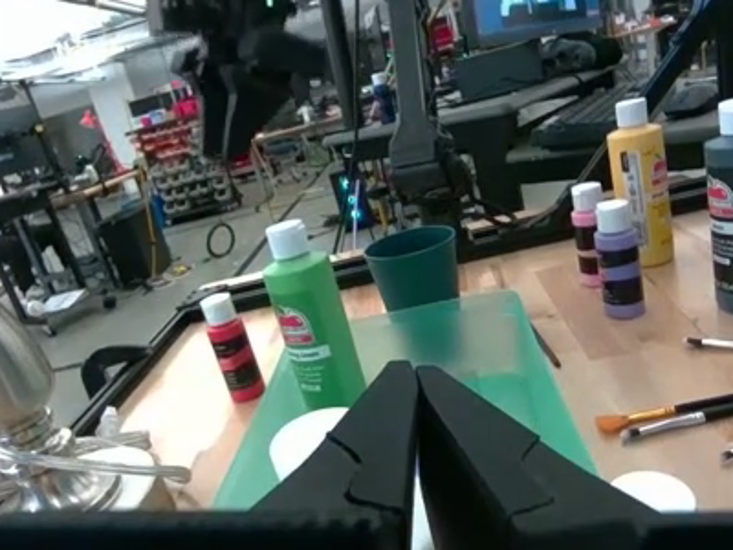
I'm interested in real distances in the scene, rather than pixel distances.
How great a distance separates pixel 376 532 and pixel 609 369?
0.445 m

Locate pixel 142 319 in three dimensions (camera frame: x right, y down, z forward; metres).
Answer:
(-1.179, 0.236, 3.088)

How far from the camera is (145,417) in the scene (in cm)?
55.6

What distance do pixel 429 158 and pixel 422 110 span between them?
55 mm

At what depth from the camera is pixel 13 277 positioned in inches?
144.34

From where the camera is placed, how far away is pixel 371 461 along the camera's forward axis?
0.225ft

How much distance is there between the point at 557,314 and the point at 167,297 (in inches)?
119.47

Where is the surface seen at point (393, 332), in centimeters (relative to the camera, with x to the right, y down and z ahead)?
(2.2, 4.9, 50.7)

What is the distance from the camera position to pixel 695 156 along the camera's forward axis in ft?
2.497

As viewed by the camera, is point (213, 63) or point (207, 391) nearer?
point (213, 63)

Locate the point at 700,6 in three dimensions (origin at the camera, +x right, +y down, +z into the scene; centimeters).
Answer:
(39.0, -31.4, 69.6)

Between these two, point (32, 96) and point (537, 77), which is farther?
point (32, 96)

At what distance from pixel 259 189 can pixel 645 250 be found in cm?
428.4

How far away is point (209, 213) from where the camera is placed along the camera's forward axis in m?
4.648

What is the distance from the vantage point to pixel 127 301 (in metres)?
3.436

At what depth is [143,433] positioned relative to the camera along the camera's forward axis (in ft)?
1.395

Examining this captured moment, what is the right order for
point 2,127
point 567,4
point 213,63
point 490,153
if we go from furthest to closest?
point 2,127, point 567,4, point 490,153, point 213,63

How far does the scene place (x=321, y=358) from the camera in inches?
17.36

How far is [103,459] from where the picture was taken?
1.267 feet

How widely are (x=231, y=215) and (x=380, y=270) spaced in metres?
4.187

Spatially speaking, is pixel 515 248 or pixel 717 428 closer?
pixel 717 428

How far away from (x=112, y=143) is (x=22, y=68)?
0.766 m

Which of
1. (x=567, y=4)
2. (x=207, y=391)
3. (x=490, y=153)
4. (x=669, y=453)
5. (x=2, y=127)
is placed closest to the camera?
(x=669, y=453)
